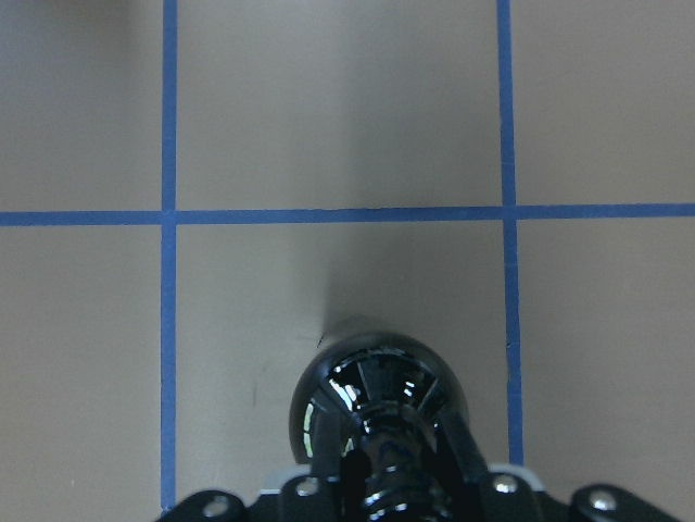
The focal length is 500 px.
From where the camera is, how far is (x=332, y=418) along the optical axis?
154 mm

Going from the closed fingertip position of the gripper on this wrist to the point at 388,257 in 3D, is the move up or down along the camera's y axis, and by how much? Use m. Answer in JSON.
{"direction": "up", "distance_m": 0.061}

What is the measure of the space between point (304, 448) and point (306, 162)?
21.5 centimetres

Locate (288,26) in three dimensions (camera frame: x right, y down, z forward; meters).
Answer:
(-0.046, -0.167, 0.360)

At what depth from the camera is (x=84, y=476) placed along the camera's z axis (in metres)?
0.340

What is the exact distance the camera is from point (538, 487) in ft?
0.381

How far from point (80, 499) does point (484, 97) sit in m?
0.397

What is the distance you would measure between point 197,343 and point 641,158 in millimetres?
346

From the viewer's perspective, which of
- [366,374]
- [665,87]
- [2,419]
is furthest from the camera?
[665,87]

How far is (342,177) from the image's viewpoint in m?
0.357

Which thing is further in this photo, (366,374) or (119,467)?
(119,467)

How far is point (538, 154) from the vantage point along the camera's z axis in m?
0.364

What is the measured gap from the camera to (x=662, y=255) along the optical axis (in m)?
0.365

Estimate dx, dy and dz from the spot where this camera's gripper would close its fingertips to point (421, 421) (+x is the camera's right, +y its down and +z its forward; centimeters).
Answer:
(1.1, -0.5, 0.6)

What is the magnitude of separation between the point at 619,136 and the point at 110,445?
0.422 meters

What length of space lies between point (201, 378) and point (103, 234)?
0.121m

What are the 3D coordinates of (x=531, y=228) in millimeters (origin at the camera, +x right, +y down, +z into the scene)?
(129, -23, 361)

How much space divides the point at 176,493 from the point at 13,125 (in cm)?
27.8

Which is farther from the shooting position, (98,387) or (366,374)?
(98,387)

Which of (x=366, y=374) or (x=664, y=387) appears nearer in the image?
(x=366, y=374)

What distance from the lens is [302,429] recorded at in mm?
195

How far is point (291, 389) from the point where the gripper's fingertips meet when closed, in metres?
0.199

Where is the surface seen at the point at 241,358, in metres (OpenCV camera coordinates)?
(-0.077, 0.068, 0.349)

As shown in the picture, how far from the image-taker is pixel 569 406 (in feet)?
1.172

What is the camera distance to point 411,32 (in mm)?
364

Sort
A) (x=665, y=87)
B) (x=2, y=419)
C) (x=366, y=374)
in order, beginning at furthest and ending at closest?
(x=665, y=87) > (x=2, y=419) > (x=366, y=374)

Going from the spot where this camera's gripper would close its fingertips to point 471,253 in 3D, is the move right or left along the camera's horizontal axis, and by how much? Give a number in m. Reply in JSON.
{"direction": "right", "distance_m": 0.074}
